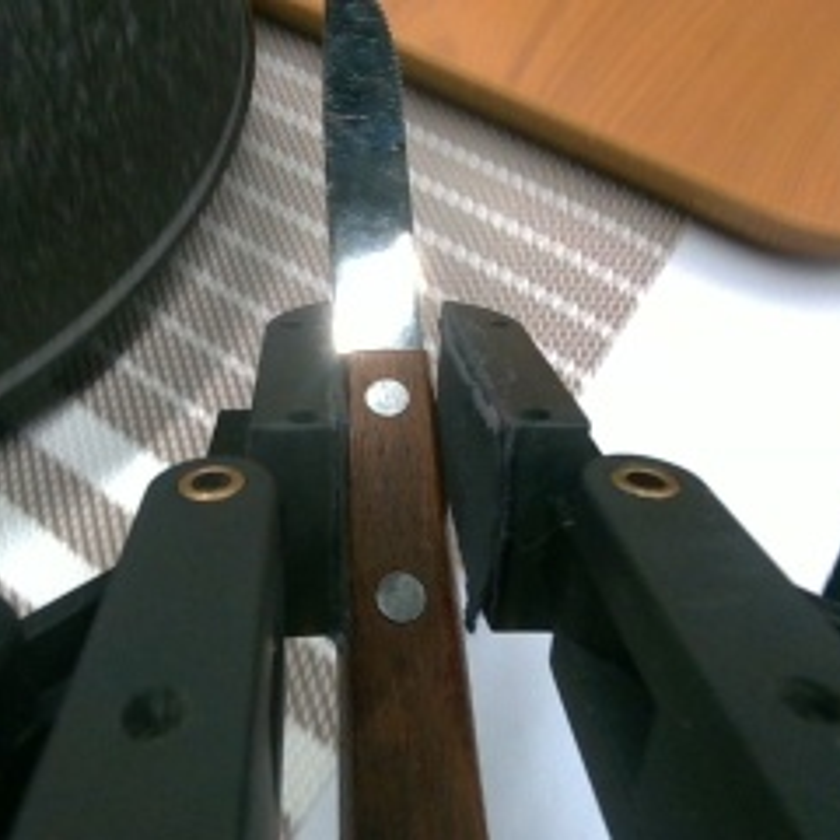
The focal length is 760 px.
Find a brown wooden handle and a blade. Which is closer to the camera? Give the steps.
Brown wooden handle: at (411, 768), depth: about 7.8 cm
Blade: at (369, 211), depth: about 11.6 cm
Comparison: 7.8 < 11.6
Answer: brown wooden handle
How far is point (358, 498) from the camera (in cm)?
9.4
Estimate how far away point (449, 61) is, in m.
0.18
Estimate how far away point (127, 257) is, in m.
0.14
